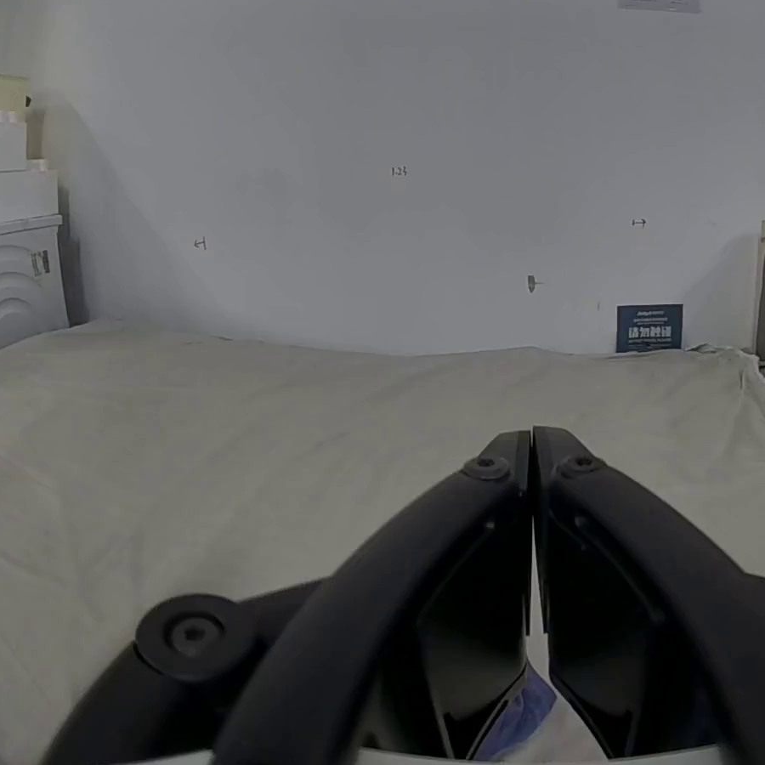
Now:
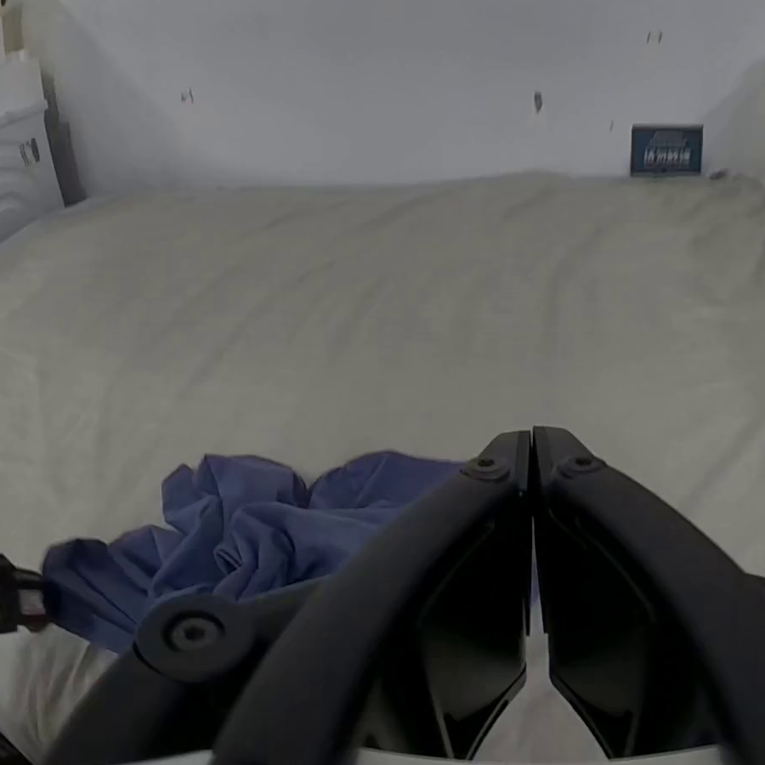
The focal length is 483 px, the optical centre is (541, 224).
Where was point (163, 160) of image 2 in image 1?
[170, 297]
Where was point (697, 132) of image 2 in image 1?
[677, 309]
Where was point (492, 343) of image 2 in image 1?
hidden
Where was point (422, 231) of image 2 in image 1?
[425, 407]
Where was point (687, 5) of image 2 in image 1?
[667, 193]
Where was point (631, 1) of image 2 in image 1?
[617, 191]
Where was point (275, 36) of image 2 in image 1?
[289, 201]
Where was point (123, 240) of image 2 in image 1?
[134, 376]
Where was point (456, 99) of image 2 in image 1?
[456, 277]
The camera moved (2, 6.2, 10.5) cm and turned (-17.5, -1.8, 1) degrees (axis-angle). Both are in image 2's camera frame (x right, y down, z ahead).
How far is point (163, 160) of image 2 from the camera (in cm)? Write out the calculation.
In image 1: (170, 297)
Lens distortion: too large to triangulate
Depth by eye ≈ 116.0 cm
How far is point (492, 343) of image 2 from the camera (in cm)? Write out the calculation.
In image 1: hidden, so can't triangulate
Depth by eye ≈ 53.2 cm
